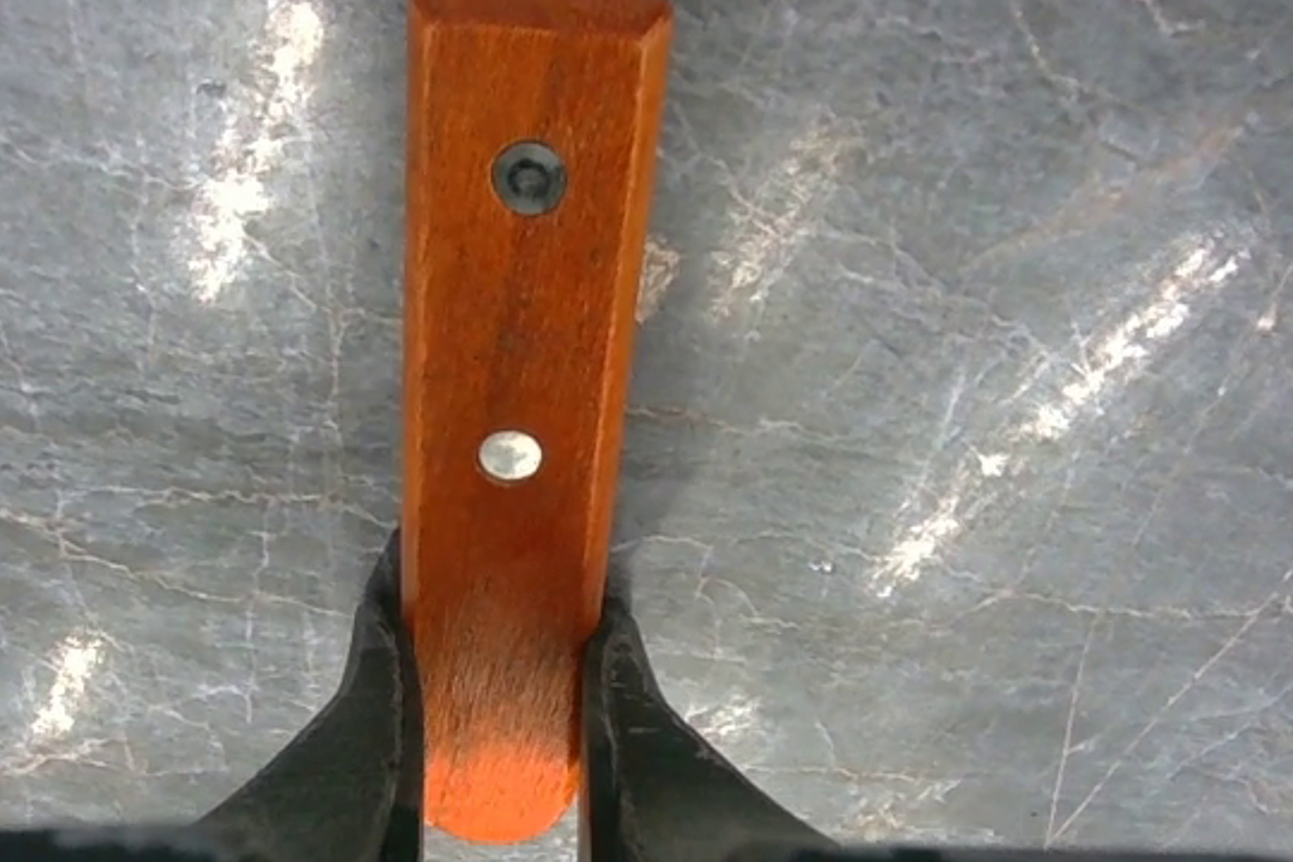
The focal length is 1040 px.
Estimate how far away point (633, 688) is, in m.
0.11
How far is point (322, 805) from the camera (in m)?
0.08
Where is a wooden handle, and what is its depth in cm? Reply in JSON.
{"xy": [537, 56], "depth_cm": 8.7}
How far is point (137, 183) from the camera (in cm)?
10.7
